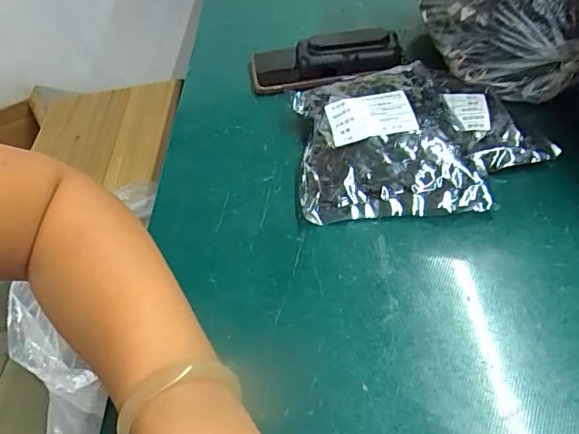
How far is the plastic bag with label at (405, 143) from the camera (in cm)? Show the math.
Endpoints: (297, 194), (491, 194)
Real span ≈ 16.5 cm
Span in the image = 491 - 297 = 194 px
Focal length ≈ 490 px
Distance = focal length × real span / span in the image = 490 × 16.5 / 194 = 41.7 cm
